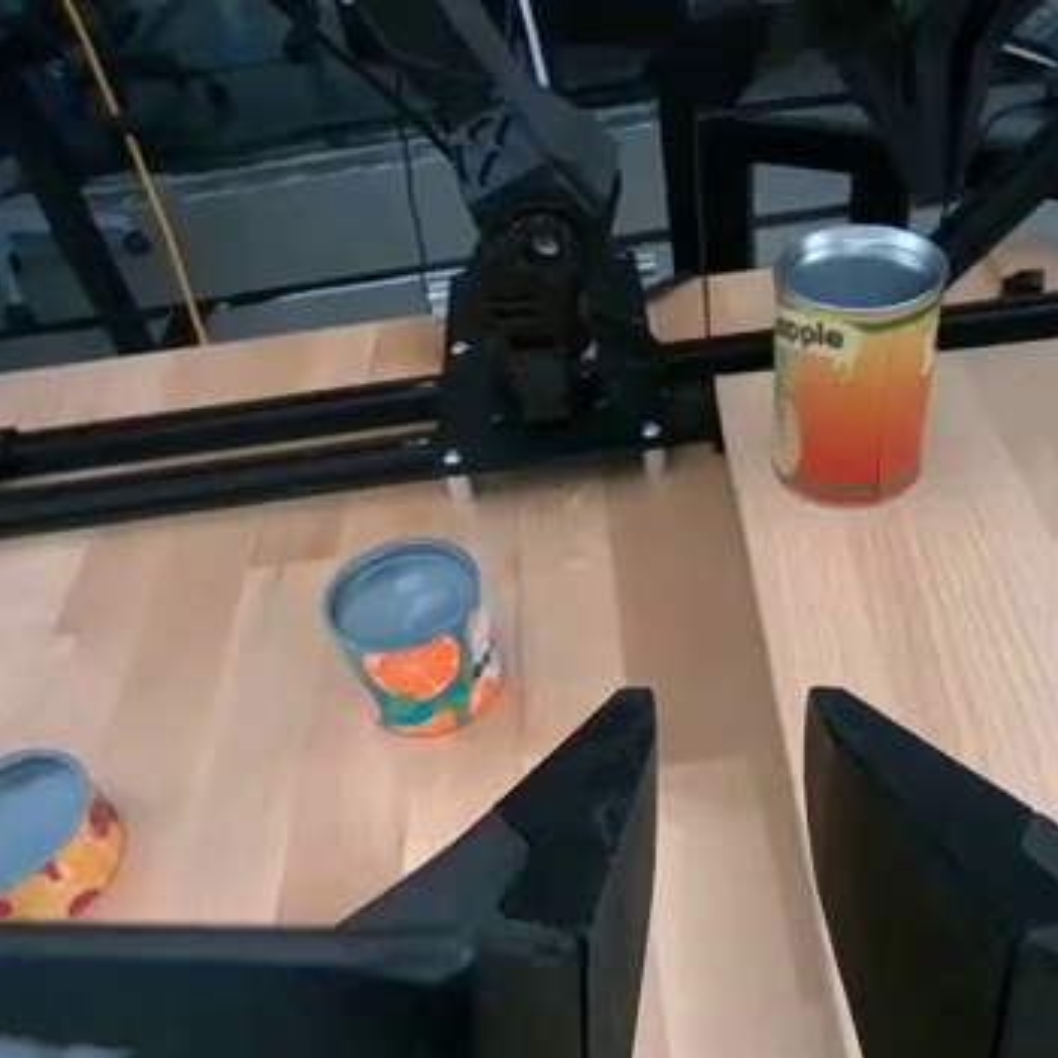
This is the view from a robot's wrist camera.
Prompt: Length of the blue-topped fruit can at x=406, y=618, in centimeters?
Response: ~8.2 cm.

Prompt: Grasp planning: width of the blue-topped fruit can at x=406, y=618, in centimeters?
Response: ~5.7 cm.

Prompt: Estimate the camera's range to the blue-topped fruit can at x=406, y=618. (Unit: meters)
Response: ~0.396 m.

